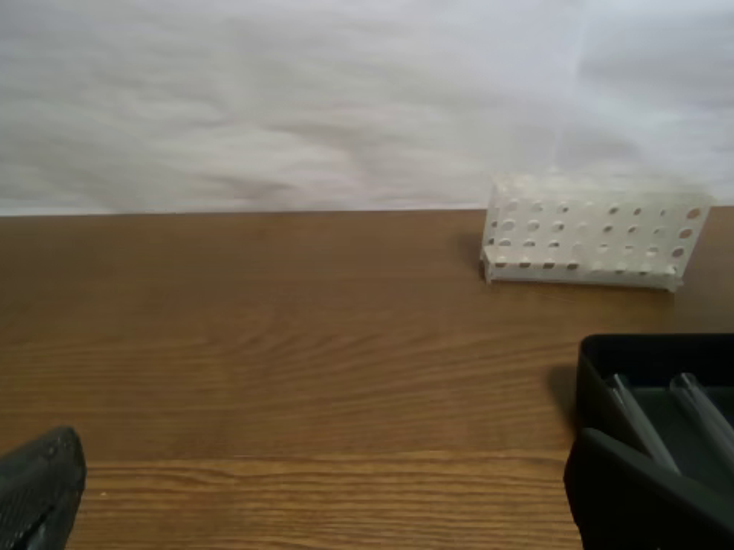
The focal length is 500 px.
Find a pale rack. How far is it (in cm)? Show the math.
Pixel: (578, 229)
Edges: (594, 284), (599, 178)
Size in the image = sqrt((599 - 594)^2 + (284 - 178)^2) = 106 px
Actual size: about 10.0 cm
Depth = focal length * actual size / size in the image = 500 * 10.0 / 106 = 47.2 cm
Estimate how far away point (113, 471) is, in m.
0.297
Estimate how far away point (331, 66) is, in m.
0.550
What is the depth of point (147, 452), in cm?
30.9
